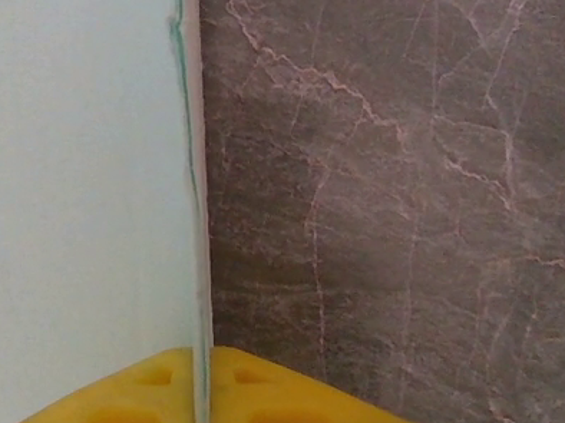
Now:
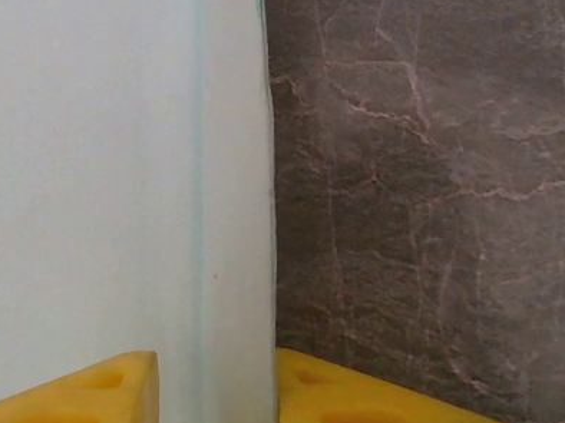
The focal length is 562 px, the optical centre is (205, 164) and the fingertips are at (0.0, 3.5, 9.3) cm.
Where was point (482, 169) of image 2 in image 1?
[549, 241]
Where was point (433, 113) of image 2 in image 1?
[520, 183]
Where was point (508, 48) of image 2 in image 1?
out of view
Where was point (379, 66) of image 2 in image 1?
[481, 130]
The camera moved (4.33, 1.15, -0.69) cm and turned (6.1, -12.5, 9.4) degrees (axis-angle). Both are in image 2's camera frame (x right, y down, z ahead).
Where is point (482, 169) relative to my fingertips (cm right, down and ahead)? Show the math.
Same point in image 1: (549, 241)
Lens distortion: small
With the camera's turn undone = (549, 241) rotated by (-6.1, 12.5, -9.4) degrees = (771, 242)
Shift in x = 771 - 482 = 289 px
Pixels from centre = 771 - 205 = 566 px
Depth = (focal length * move right - pixels from centre * move ahead) / shift = (562 * 4.33 - 566 * (-0.69)) / 289 = (2433.46 - (-390.54)) / 289 = 2824 / 289 = 9.8 cm
Right of the camera = (x - centre x) * depth / focal length = (482 - 205) * 9.8 / 562 = 4.8 cm
Down from the camera = (y - centre y) * depth / focal length = (169 - 164) * 9.8 / 562 = 0.1 cm
Offset = (right, down, depth) - fingertips = (4.8, 0.1, 9.8) - (0.0, 3.5, 9.3) = (4.8, -3.4, 0.5) cm
Between the fingers? no
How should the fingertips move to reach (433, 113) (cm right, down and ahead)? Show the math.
Same point in image 1: (520, 183)
Lens distortion: small
With the camera's turn undone = (520, 183) rotated by (-6.1, 12.5, -9.4) degrees = (713, 179)
Shift in x = 713 - 433 = 280 px
Pixels from centre = 713 - 205 = 508 px
Depth = (focal length * move right - pixels from centre * move ahead) / shift = (562 * 4.33 - 508 * (-0.69)) / 280 = (2433.46 - (-350.52)) / 280 = 2783.98 / 280 = 9.9 cm
Right of the camera = (x - centre x) * depth / focal length = (433 - 205) * 9.9 / 562 = 4.0 cm
Down from the camera = (y - centre y) * depth / focal length = (113 - 164) * 9.9 / 562 = -0.9 cm
Offset = (right, down, depth) - fingertips = (4.0, -0.9, 9.9) - (0.0, 3.5, 9.3) = (4.0, -4.4, 0.6) cm
Between the fingers? no
